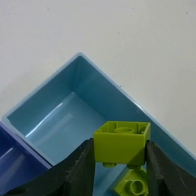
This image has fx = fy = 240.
viewer distance to the lime brick at x=122, y=138 = 14.2 centimeters
